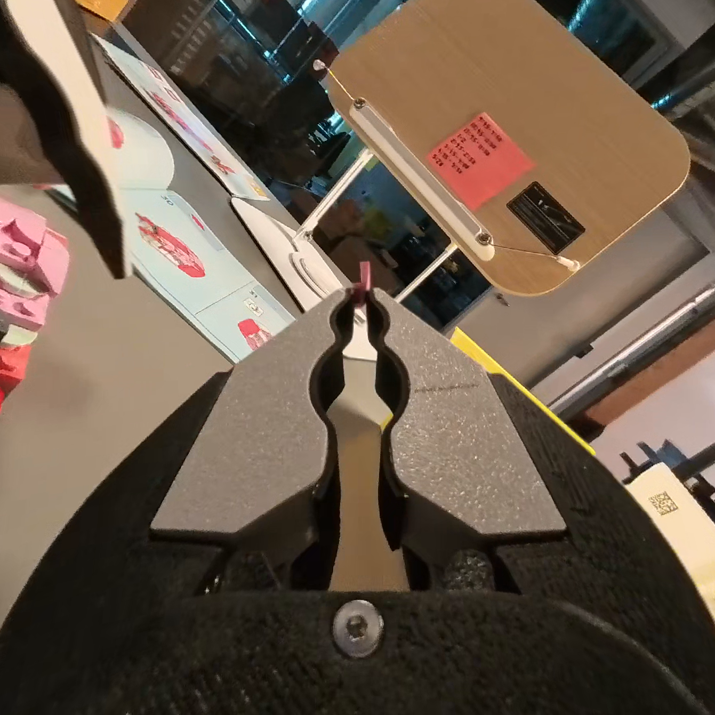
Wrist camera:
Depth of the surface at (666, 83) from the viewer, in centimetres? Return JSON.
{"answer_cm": 275.7}
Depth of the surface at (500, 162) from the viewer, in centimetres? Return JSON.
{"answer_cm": 42.3}
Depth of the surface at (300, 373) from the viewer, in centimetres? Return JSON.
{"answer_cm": 9.7}
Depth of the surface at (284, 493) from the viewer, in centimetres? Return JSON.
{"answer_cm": 7.1}
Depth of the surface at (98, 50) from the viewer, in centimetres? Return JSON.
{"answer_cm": 45.9}
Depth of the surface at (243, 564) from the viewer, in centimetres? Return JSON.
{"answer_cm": 6.2}
